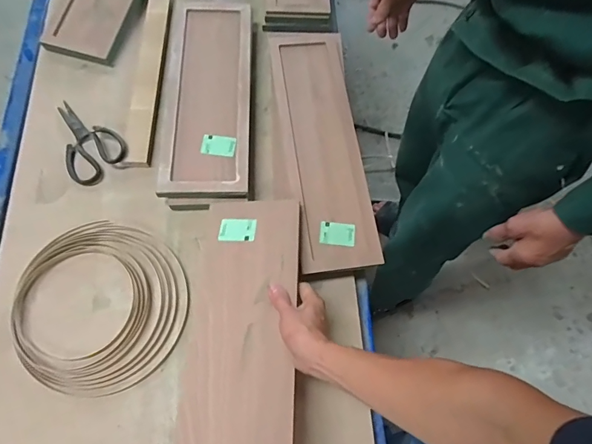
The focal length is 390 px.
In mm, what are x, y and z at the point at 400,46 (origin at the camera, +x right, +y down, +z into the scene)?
(469, -790, 1751)

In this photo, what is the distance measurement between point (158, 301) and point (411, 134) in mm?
625

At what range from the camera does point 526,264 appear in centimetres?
55.9

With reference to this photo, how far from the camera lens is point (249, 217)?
0.67 metres

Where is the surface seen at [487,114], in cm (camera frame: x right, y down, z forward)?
(26.7, -14.9, 53.6)

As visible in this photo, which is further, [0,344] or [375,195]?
[375,195]

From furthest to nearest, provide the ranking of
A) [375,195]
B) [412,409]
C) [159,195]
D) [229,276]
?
[375,195]
[159,195]
[229,276]
[412,409]

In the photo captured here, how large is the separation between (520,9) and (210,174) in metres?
0.52

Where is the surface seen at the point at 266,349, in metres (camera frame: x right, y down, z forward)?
(-0.040, 0.178, 0.548)

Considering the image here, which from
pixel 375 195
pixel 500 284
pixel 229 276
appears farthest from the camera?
pixel 375 195

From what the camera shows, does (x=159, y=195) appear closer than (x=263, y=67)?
Yes

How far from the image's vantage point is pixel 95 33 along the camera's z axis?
841 millimetres

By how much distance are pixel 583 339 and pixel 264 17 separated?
1.38m

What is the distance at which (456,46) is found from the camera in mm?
596

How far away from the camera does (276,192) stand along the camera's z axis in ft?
2.37

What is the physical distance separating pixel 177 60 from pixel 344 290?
22.46 inches

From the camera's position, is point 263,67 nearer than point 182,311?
No

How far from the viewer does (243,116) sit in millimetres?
754

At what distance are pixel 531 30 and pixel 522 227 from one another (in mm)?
253

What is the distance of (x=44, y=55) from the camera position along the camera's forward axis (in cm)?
83.5

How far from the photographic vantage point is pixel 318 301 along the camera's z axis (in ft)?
1.85

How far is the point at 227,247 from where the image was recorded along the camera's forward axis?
64.3 cm

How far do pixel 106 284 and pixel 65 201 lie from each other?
0.601 ft
